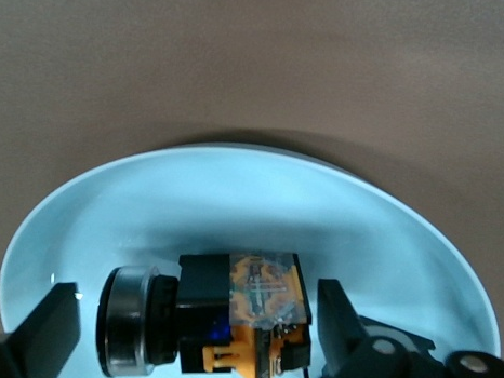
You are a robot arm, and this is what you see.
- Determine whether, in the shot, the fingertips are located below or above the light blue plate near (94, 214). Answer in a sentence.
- The fingertips appear below the light blue plate near (94, 214) in the shot.
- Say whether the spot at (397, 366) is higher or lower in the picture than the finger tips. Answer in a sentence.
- In the picture, the spot at (397, 366) appears lower than the finger tips.
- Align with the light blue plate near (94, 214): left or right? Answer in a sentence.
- To reach the light blue plate near (94, 214), the hand has to go left.
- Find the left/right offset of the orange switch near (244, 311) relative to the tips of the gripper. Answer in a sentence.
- The lateral shift required before the jaws line up with the orange switch near (244, 311) is 16 mm to the right.
